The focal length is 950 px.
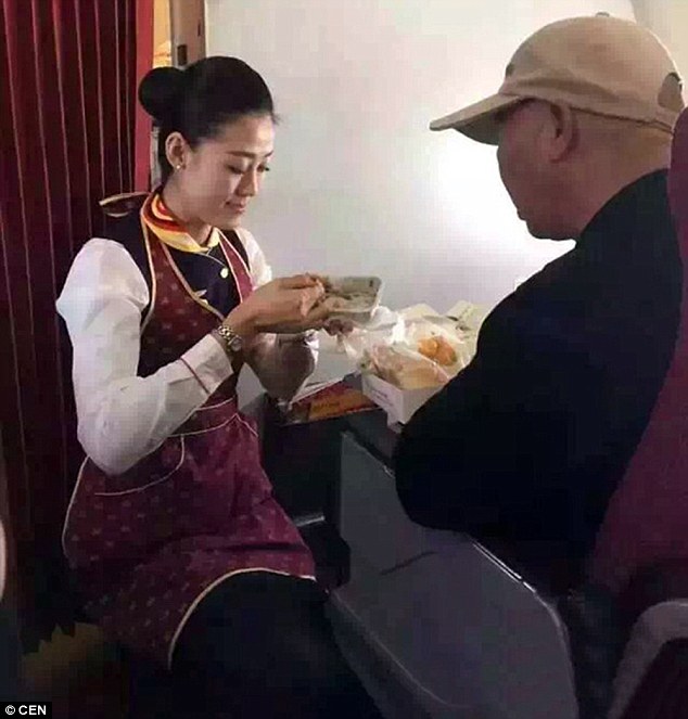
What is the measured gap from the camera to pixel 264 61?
1.75 meters

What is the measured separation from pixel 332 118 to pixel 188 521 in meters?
0.87

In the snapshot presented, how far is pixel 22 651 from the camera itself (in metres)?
1.43

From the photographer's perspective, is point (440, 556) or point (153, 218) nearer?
point (440, 556)

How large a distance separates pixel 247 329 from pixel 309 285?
0.10 meters

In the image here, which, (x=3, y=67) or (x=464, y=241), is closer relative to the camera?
(x=3, y=67)

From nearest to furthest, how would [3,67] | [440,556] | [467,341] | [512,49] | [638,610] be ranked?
1. [638,610]
2. [440,556]
3. [3,67]
4. [467,341]
5. [512,49]

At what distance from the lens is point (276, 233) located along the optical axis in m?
1.86

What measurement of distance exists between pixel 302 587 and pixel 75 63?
2.76 ft

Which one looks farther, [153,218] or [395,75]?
[395,75]

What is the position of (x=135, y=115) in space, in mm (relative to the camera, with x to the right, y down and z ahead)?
(-334, -391, 1522)

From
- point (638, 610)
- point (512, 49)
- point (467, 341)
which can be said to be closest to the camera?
point (638, 610)

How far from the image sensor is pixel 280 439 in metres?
1.77

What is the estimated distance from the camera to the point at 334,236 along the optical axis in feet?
6.31

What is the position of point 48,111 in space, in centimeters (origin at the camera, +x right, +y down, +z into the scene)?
(-44, -37, 142)

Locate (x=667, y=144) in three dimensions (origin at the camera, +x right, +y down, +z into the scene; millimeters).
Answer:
(347, -230, 1019)

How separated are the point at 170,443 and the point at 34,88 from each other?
554mm

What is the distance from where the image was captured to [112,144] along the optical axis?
1.51 metres

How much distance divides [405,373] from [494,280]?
0.85 metres

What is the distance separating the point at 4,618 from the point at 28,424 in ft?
1.20

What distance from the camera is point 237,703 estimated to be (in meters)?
1.23

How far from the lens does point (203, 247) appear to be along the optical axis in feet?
4.66

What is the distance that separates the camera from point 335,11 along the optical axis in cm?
179
